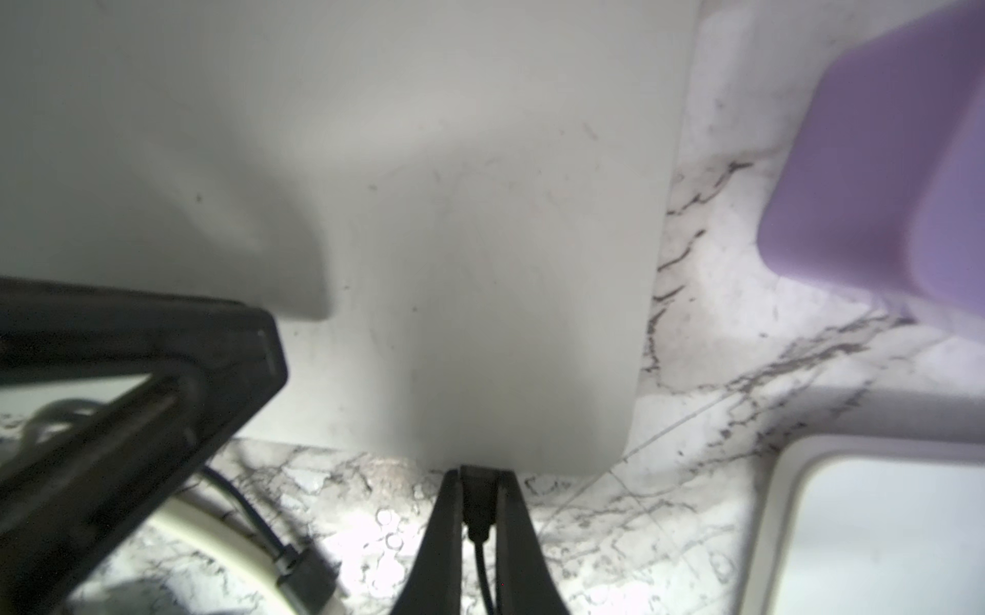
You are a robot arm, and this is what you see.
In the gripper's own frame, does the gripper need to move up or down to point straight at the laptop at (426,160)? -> Up
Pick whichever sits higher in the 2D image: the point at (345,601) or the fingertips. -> The fingertips
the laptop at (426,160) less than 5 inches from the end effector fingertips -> Yep
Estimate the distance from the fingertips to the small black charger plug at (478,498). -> 6 millimeters
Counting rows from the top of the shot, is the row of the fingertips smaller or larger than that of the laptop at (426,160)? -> Larger
